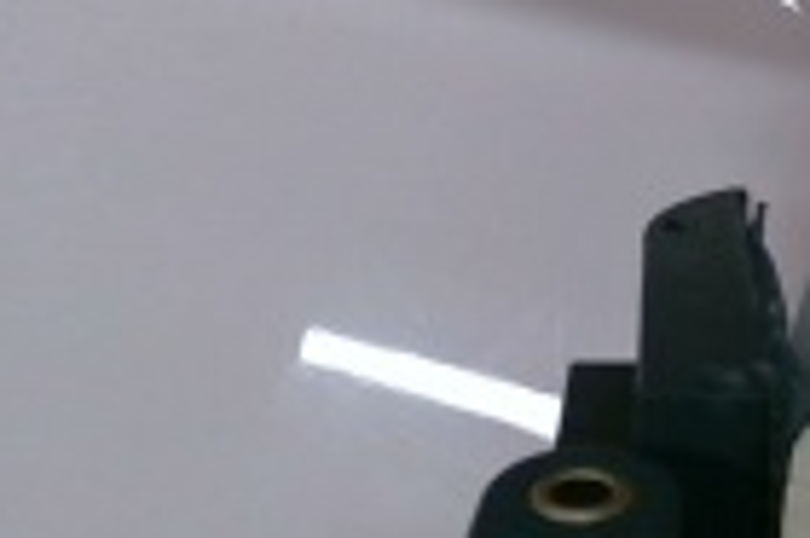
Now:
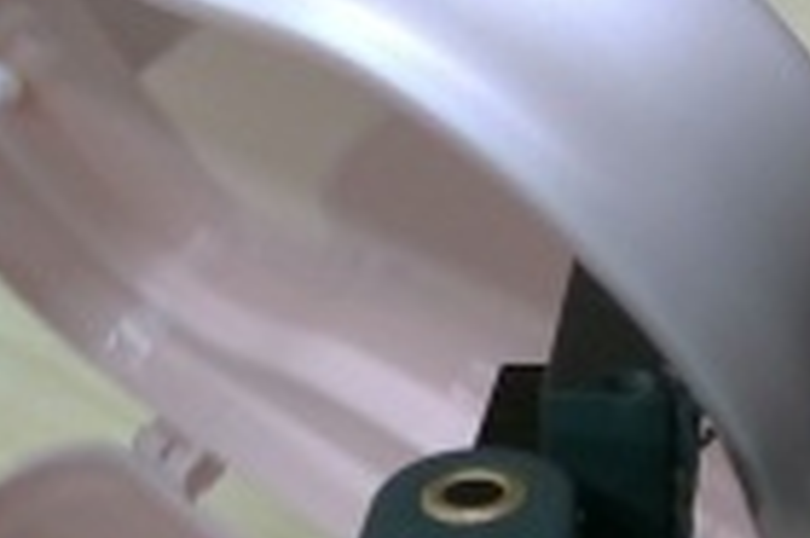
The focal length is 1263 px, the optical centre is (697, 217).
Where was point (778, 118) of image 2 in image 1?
moved
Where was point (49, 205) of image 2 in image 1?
out of view
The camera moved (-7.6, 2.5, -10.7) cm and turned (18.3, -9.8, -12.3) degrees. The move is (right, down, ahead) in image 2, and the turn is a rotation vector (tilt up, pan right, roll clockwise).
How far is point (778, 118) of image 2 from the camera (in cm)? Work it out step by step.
In image 1: it moved, so can't triangulate
Depth by eye ~ 8.4 cm
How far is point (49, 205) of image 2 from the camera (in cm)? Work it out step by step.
In image 1: out of view, so can't triangulate
Depth by eye ~ 23.9 cm
